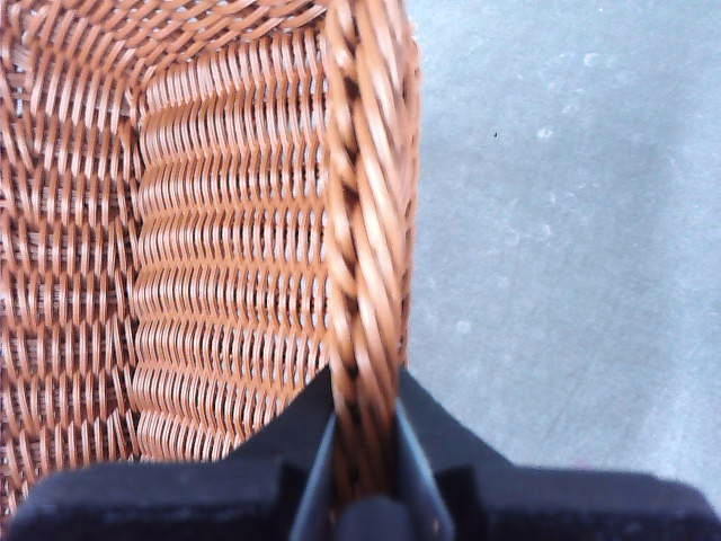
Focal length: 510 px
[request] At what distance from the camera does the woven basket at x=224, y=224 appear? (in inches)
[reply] 7.7 in
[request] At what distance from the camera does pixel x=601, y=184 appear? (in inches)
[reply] 16.2 in
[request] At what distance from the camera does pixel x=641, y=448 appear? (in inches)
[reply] 13.4 in
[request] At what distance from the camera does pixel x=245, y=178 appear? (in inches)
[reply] 7.4 in
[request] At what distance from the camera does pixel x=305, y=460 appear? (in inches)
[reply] 3.2 in
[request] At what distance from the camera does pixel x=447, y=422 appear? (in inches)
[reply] 3.8 in
